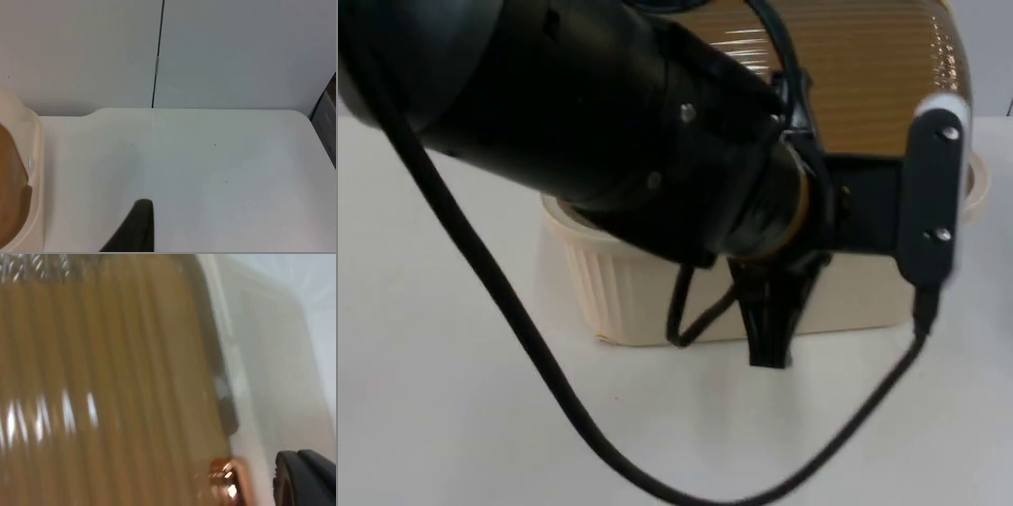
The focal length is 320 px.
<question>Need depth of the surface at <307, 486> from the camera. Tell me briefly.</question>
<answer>9.2 cm or so.</answer>
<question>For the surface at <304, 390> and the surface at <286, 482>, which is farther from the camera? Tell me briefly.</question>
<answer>Farther: the surface at <304, 390></answer>
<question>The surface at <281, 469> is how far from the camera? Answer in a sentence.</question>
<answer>The surface at <281, 469> sits about 11.3 cm away.</answer>
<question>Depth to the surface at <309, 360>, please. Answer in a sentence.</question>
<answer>It's roughly 24.3 cm from the lens.</answer>
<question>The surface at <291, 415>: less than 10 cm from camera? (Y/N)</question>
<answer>N</answer>
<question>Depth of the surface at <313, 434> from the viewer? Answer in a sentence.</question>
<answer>The camera is 23.3 cm from the surface at <313, 434>.</answer>
